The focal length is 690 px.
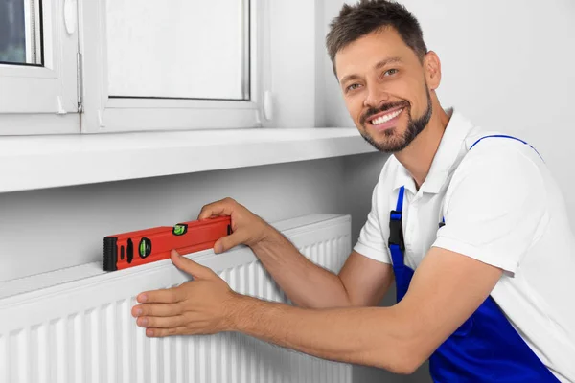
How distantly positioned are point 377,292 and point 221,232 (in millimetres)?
444

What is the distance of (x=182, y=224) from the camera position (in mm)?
1183

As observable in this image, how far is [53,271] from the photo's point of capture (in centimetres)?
107

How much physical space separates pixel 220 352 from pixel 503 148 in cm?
61

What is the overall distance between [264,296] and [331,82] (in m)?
0.74

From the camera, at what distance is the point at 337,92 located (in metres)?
1.90

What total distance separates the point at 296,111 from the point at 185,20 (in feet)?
1.38

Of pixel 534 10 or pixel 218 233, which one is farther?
pixel 534 10

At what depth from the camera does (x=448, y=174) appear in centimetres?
131

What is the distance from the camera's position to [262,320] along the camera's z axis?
1137 mm

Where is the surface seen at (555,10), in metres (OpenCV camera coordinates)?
(0.62, -0.42, 1.61)

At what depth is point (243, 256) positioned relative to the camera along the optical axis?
1.32m

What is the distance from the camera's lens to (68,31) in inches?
50.5

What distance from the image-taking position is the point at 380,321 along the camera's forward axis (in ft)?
3.57

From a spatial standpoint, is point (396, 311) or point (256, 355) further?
point (256, 355)

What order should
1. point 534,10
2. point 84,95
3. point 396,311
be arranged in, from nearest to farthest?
1. point 396,311
2. point 84,95
3. point 534,10

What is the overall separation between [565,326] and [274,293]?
56 centimetres

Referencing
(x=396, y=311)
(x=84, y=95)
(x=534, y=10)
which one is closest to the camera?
(x=396, y=311)

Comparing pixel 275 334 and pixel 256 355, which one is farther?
pixel 256 355

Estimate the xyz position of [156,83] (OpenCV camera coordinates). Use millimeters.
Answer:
(-293, -241, 1547)

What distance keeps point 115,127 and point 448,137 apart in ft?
2.19

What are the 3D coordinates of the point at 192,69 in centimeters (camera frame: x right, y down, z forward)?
(-23, -29, 165)

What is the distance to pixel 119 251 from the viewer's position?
1.06m
